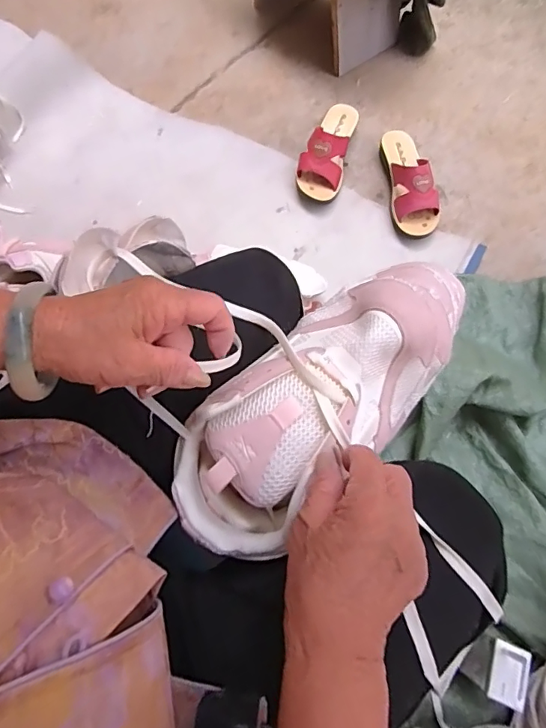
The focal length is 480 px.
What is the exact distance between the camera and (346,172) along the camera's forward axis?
0.888m

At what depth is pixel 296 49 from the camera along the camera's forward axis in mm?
1041

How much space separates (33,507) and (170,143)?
855mm

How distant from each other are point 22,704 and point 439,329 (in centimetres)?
32.4

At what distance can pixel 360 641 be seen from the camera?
26.7 centimetres

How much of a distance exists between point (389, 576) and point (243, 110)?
2.987 feet

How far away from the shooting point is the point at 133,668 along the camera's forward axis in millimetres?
243

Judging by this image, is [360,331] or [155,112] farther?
[155,112]

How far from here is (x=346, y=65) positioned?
940 millimetres

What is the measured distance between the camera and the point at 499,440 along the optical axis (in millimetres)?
746

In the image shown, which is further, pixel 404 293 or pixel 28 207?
pixel 28 207

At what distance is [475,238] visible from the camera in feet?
2.786

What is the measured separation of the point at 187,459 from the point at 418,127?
844 millimetres

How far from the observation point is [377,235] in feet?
2.766

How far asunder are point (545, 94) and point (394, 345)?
35.99 inches

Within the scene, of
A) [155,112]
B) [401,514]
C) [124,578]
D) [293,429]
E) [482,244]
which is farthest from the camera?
[155,112]

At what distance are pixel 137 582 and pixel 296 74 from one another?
1.007 m

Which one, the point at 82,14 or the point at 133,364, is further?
the point at 82,14

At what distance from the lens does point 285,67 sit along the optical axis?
95.2cm

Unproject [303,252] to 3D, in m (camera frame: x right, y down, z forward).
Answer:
(0.057, -0.208, 0.856)

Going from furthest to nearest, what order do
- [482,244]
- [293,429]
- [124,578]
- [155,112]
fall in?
[155,112] → [482,244] → [293,429] → [124,578]

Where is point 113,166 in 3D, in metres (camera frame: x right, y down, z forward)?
(-0.316, -0.395, 0.911)

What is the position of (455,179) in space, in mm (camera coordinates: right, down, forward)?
(348, -354, 872)
